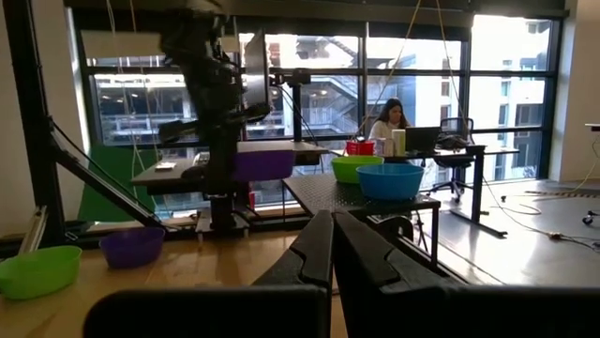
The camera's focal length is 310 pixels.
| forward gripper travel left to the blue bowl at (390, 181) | 14.3 inches. |
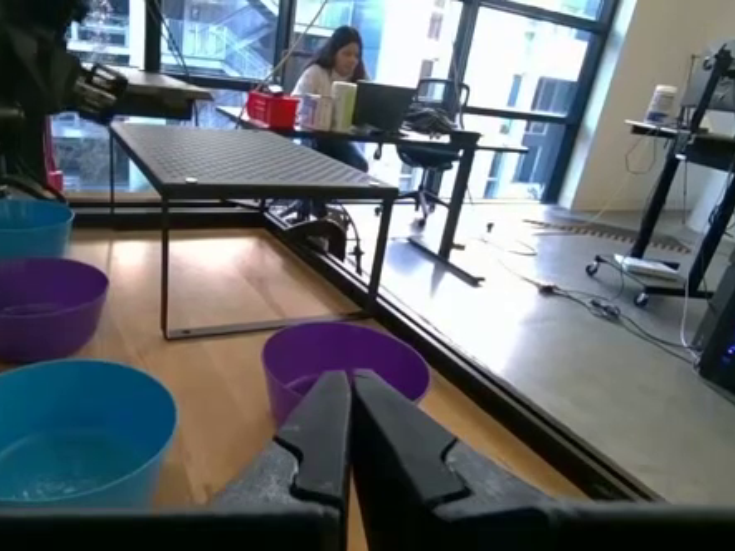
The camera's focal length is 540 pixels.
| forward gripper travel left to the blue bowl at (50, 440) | 7.0 inches. |
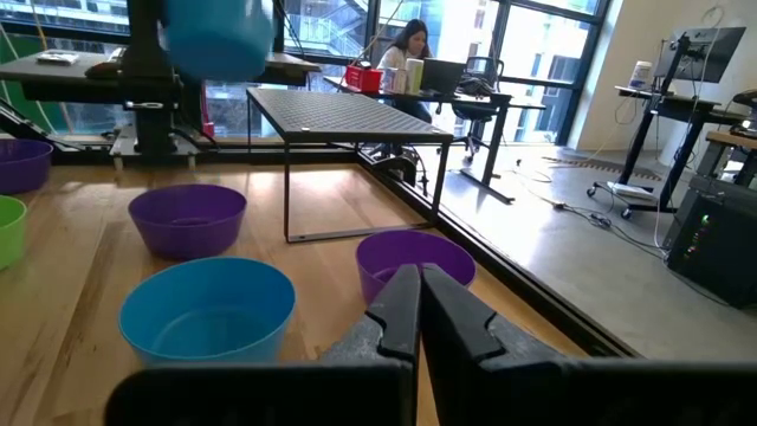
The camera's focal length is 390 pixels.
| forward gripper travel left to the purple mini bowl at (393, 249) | 11.3 inches. |
